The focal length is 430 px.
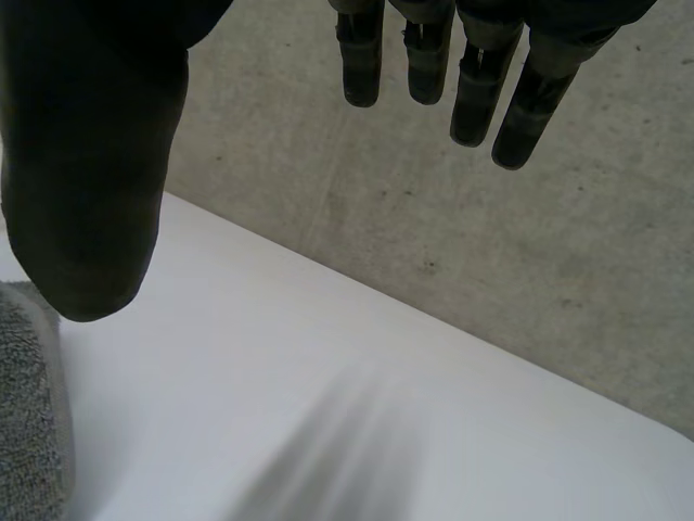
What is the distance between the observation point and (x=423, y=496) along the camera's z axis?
38.5 centimetres

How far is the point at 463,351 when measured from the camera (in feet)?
2.028

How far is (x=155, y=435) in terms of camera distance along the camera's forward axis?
0.342 m

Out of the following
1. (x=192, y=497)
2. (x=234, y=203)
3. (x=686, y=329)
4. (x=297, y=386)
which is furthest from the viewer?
(x=234, y=203)

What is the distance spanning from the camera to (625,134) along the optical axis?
56.1cm

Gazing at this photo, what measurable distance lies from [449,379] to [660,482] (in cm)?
25.7

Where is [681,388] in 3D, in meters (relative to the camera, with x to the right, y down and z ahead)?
(0.474, 0.183, 0.592)

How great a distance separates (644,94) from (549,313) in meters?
0.317

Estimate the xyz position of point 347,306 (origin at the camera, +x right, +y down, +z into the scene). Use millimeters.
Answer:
(6, 72, 625)

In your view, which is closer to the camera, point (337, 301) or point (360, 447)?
point (360, 447)

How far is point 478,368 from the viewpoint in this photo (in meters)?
0.588

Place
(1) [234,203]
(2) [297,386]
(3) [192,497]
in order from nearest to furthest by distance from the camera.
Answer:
(3) [192,497] → (2) [297,386] → (1) [234,203]

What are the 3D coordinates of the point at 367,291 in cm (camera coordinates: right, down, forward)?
(3.9, 5.5, 69.1)

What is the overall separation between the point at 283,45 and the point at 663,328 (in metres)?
0.710

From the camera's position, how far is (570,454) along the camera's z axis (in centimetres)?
48.5

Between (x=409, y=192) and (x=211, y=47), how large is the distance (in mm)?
431

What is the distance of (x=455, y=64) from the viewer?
2.011 ft

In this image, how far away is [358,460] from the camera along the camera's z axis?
0.392 meters

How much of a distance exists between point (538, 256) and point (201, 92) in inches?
24.84

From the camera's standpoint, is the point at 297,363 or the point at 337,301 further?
the point at 337,301

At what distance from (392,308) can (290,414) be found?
0.975 ft

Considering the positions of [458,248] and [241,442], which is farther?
[458,248]

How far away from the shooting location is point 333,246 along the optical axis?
731 mm
